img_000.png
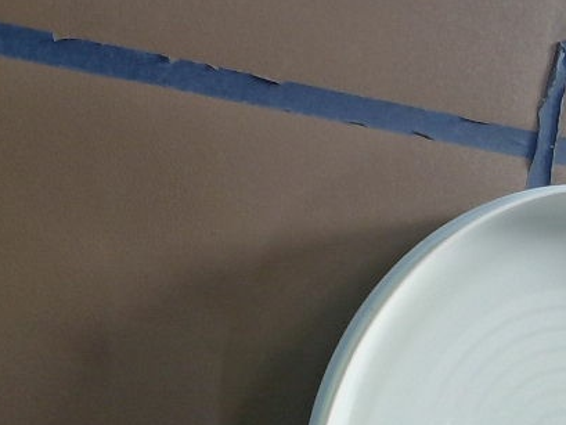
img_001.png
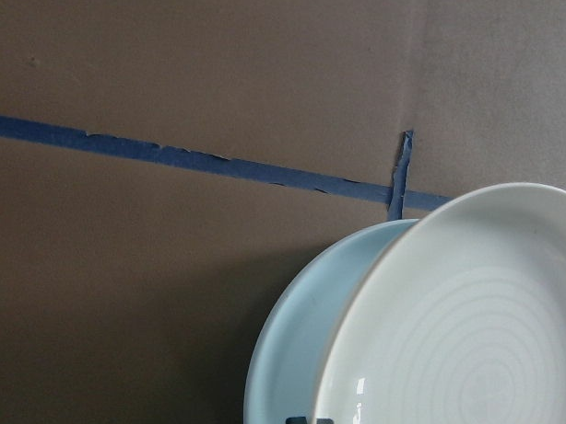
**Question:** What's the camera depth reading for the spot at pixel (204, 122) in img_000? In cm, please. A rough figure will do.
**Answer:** 20

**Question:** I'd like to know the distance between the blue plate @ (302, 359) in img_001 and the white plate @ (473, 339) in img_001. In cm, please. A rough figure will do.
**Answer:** 8

